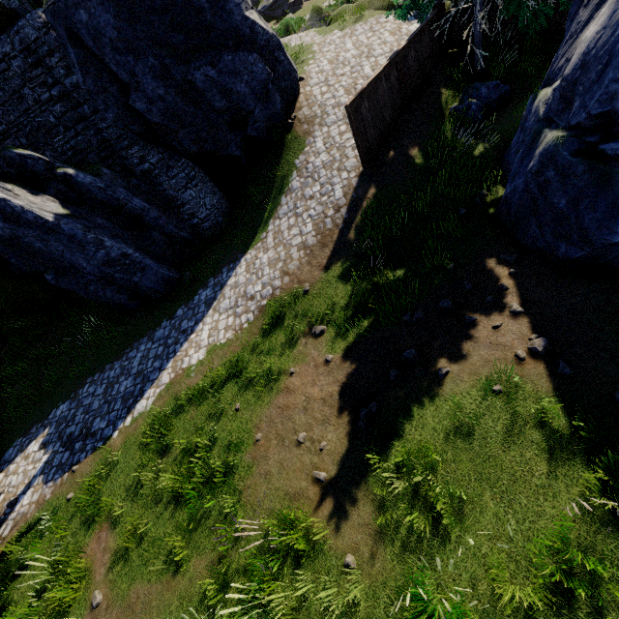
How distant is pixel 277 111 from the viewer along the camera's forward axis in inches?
463

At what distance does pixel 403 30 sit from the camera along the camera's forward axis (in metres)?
13.1

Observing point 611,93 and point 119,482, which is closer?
point 611,93

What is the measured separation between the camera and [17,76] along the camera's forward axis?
10.4 metres

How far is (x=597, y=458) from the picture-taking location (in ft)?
14.7

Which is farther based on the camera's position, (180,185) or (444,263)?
(180,185)

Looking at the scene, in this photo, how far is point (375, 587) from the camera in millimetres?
4598

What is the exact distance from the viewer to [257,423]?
23.9 ft

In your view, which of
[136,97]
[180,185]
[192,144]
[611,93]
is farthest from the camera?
[180,185]

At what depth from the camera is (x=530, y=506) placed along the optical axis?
4.46 metres

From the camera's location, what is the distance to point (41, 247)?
9.99 meters

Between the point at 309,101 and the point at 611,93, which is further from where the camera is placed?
the point at 309,101

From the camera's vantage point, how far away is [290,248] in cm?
1007

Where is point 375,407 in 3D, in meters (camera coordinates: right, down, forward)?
(1.34, 1.99, 6.27)

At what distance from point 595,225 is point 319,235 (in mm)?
6457

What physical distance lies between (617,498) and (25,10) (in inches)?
729

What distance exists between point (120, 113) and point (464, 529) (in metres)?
14.2

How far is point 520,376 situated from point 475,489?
2.12m

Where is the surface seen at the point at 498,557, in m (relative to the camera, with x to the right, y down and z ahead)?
(2.62, 3.43, 4.28)

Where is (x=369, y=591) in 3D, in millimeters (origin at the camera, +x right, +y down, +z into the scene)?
(899, 4192, 4602)

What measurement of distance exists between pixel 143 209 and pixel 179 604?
11.7m

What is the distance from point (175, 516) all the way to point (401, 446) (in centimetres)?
512

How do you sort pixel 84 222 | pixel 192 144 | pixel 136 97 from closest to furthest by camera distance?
1. pixel 136 97
2. pixel 84 222
3. pixel 192 144
